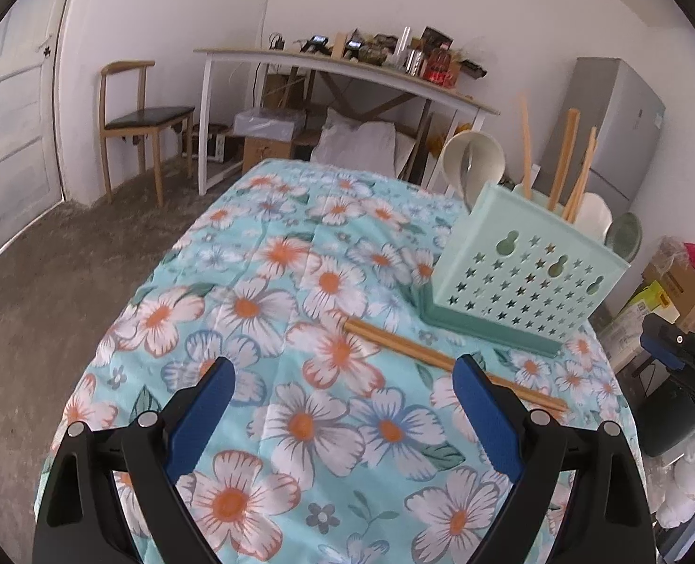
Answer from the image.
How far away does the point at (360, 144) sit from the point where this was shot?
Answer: 1.4 meters
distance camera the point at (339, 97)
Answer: 1.7 meters
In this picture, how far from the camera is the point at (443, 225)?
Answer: 0.4 meters
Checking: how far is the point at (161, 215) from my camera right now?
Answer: 1.1 meters
